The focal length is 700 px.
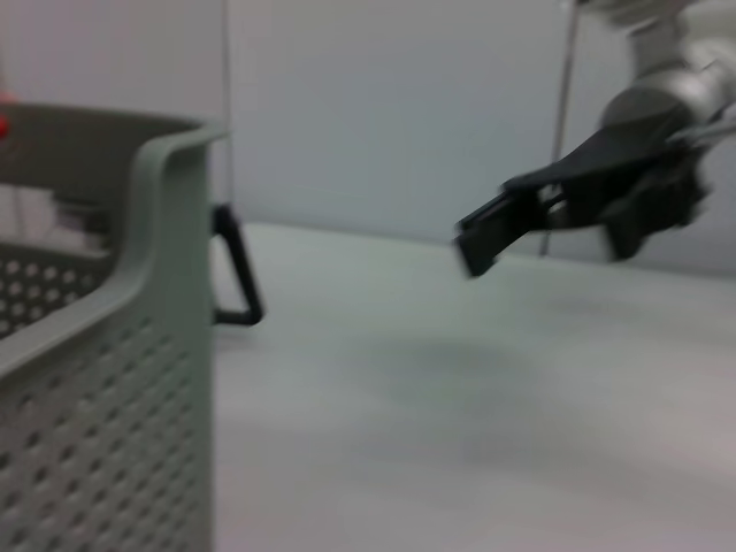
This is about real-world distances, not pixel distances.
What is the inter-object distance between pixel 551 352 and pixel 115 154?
0.364 m

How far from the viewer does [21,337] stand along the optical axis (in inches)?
6.12

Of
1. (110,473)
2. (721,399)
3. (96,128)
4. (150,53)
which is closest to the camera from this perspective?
(110,473)

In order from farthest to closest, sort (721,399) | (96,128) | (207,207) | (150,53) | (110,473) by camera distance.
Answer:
(150,53), (721,399), (96,128), (207,207), (110,473)

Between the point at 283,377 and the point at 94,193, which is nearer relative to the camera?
the point at 94,193

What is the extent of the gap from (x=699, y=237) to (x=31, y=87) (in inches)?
28.18

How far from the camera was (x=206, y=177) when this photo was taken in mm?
234

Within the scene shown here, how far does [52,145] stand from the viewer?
290mm

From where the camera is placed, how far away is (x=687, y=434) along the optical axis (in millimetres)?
430

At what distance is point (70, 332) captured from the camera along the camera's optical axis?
16.1 centimetres

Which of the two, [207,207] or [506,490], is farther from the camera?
[506,490]

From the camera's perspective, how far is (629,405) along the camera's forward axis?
460 mm

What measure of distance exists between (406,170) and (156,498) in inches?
24.53

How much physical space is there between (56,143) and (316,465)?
8.17 inches

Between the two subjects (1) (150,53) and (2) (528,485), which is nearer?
(2) (528,485)

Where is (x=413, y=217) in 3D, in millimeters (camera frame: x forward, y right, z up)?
(821, 62, 74)

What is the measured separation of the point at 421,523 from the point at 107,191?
0.689 ft

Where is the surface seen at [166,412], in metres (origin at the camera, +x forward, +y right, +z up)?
(0.227, -0.063, -0.042)

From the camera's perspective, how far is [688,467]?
0.396 metres

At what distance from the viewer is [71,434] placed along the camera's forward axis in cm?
17.8

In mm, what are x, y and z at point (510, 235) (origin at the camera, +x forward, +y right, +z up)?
(350, 75, 23)

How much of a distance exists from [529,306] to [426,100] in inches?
11.03

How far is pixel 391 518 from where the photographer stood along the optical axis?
343 millimetres
